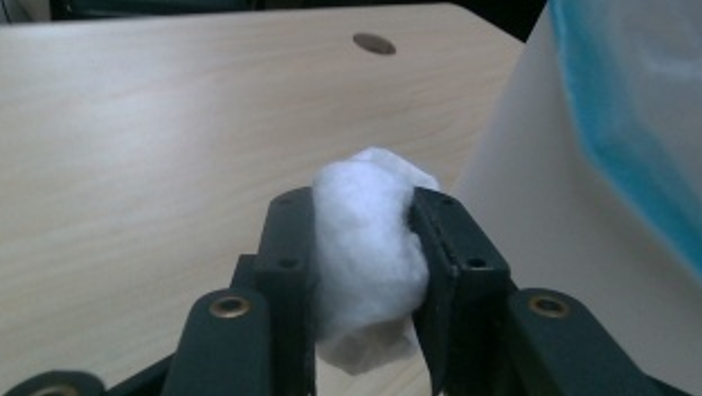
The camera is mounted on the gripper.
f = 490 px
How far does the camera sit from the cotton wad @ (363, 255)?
The range from the camera to the cotton wad @ (363, 255) is 8.9 cm.
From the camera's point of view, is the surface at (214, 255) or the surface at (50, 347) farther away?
Given the surface at (50, 347) and the surface at (214, 255), the farther one from the lens is the surface at (214, 255).
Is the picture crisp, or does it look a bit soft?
It looks a bit soft and grainy, without much fine detail.
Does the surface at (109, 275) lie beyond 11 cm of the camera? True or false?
true
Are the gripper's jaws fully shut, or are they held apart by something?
Partly open, closed around something white
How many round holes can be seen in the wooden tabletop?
Just one
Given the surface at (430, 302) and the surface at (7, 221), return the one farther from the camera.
Ranking the surface at (430, 302) and the surface at (7, 221) by depth, the farther comes out as the surface at (7, 221).
